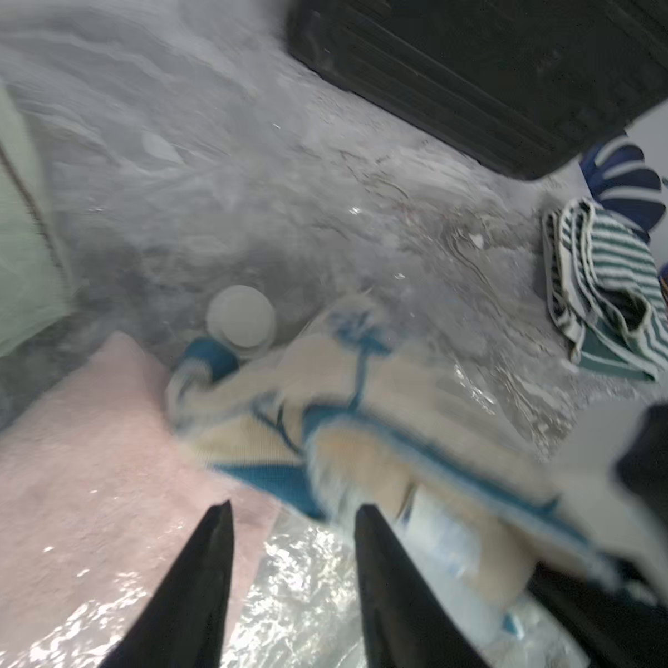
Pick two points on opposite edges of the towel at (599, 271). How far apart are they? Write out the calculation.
Physical size ≈ 21.7 cm
Edges: (586, 199), (619, 376)
Size in the image = √((619 - 586)² + (376 - 199)²) = 180 px
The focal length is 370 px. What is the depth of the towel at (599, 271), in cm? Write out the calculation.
Distance from the camera = focal length × physical size / size in the image = 370 × 21.7 / 180 = 44.6 cm
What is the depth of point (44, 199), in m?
0.260
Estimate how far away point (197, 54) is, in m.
0.347
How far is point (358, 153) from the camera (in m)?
0.398
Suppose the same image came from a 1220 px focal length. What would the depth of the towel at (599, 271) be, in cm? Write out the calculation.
Distance from the camera = focal length × physical size / size in the image = 1220 × 21.7 / 180 = 147.1 cm
